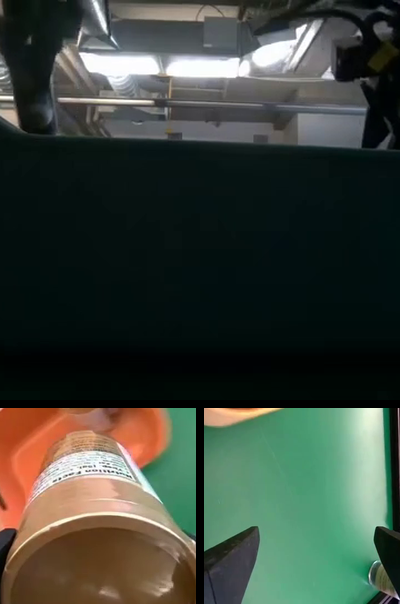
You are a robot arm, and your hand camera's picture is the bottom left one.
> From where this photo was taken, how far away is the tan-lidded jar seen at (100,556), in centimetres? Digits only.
7.7
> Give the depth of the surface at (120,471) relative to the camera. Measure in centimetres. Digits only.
10.5
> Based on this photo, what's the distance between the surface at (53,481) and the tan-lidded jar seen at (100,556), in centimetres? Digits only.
3.7
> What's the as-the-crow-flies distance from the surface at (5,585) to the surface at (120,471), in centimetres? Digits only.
5.6
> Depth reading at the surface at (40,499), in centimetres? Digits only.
9.4
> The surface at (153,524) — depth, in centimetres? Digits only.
7.4
